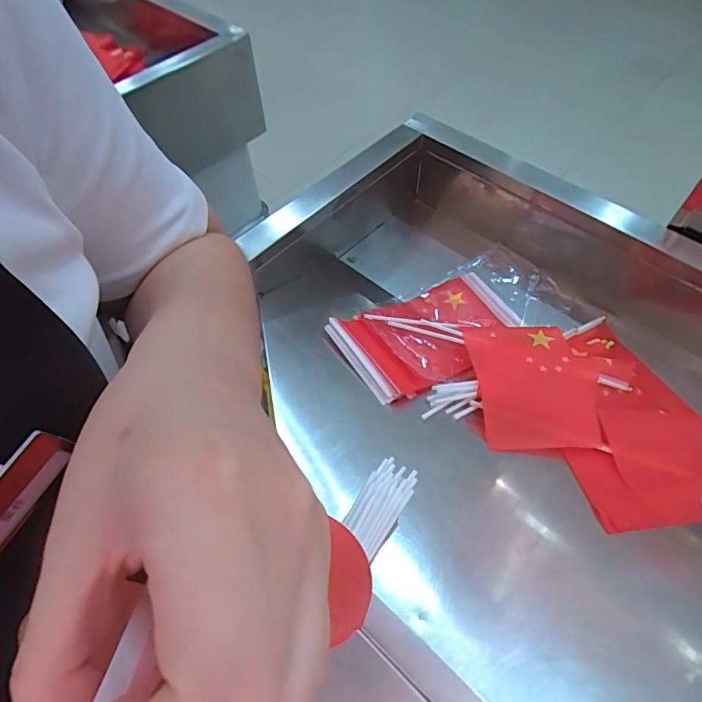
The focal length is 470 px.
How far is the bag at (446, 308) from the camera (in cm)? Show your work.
Opposite edges: (351, 368), (555, 284)
True span ≈ 30.8 cm
Span in pixels = √((555 − 351)² + (368 − 284)²) = 221 px
Depth = focal length × true span ÷ span in pixels = 470 × 30.8 ÷ 221 = 65.5 cm
